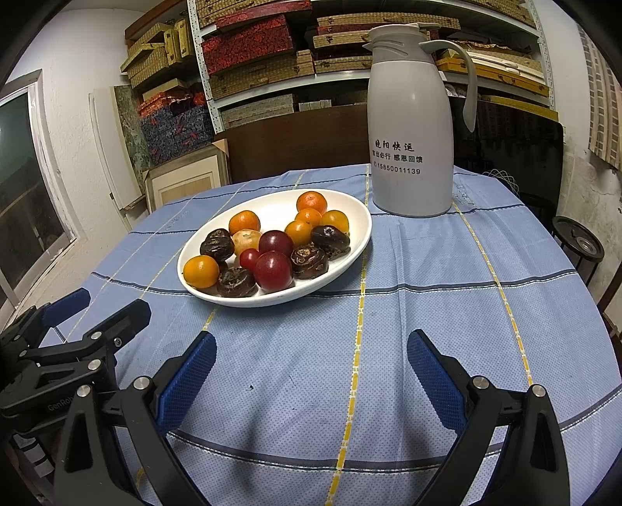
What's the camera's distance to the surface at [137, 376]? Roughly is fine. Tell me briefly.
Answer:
Around 187 mm.
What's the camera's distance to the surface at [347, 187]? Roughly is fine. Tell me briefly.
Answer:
Around 454 mm.
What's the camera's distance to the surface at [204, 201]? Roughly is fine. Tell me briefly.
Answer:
Around 566 mm.
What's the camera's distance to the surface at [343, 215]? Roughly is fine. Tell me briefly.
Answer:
Around 291 mm.
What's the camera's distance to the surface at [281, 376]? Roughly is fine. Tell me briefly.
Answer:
Around 180 mm.
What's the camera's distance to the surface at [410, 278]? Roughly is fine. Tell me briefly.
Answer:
Around 238 mm.
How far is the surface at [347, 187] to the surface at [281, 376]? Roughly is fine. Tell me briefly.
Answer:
Just about 379 mm.
